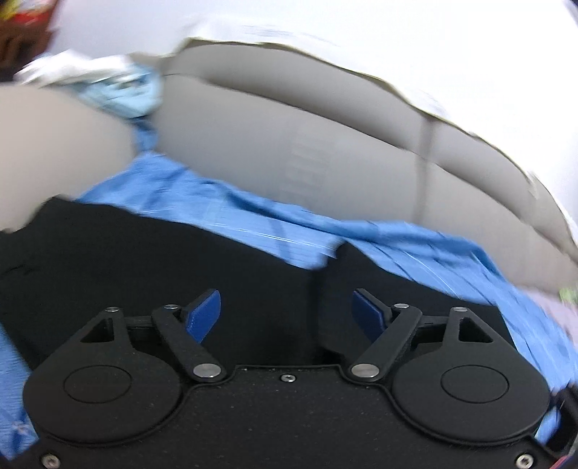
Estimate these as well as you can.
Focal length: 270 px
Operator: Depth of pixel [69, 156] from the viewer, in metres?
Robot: roughly 0.266m
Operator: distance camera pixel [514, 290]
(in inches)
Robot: roughly 20.5in
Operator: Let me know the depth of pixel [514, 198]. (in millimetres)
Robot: roughly 766mm
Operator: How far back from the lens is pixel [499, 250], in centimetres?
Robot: roughly 74.0cm
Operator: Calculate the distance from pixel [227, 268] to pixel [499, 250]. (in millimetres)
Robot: roughly 930mm
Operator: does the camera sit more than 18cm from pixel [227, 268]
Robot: yes
